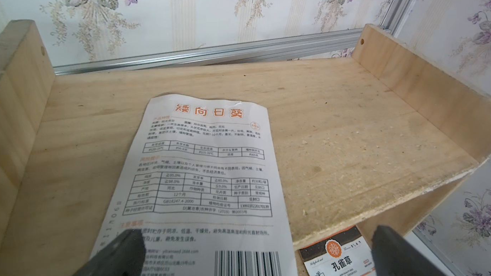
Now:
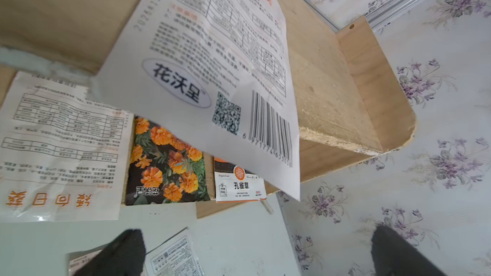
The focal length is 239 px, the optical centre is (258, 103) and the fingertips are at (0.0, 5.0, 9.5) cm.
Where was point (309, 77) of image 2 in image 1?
[312, 155]
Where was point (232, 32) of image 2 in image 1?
[185, 200]
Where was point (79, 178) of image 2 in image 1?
out of view
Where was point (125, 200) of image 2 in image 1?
out of view
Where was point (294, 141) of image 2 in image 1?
[287, 274]
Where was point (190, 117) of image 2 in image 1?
out of view
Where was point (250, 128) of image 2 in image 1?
out of view
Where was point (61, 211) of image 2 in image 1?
out of view
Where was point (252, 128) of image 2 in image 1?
out of view
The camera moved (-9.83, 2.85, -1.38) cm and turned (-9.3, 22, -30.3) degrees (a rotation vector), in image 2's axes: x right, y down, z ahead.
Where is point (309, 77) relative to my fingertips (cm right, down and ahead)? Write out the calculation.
Same point in image 1: (312, 155)
Lens distortion: small
With the camera's turn undone = (312, 155) rotated by (9.3, -22, 30.3) degrees = (200, 113)
Parallax in x = 200 - 309 = -109 px
Pixels from centre = 200 - 258 = -58 px
Depth = (focal length * move right - pixels from centre * move ahead) / parallax = (239 * (-9.83) - (-58) * (-1.38)) / (-109) = (-2349.37 - 80.04) / (-109) = -2429.41 / (-109) = 22.3 cm
Right of the camera: about 4.7 cm
Down from the camera: about -2.2 cm
Offset = (right, down, depth) - fingertips = (4.7, -2.2, 22.3) - (0.0, 5.0, 9.5) = (4.7, -7.2, 12.8) cm
Would closing now pinch that exact spot? no
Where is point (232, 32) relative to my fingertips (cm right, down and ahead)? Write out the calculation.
Same point in image 1: (185, 200)
Lens distortion: small
With the camera's turn undone = (185, 200) rotated by (9.3, -22, 30.3) degrees = (33, 91)
Parallax in x = 33 - 232 = -199 px
Pixels from centre = 33 - 258 = -225 px
Depth = (focal length * move right - pixels from centre * move ahead) / parallax = (239 * (-9.83) - (-225) * (-1.38)) / (-199) = (-2349.37 - 310.5) / (-199) = -2659.87 / (-199) = 13.4 cm
Right of the camera: about -1.5 cm
Down from the camera: about -3.8 cm
Offset = (right, down, depth) - fingertips = (-1.5, -3.8, 13.4) - (0.0, 5.0, 9.5) = (-1.5, -8.8, 3.9) cm
Would closing now pinch that exact spot? no
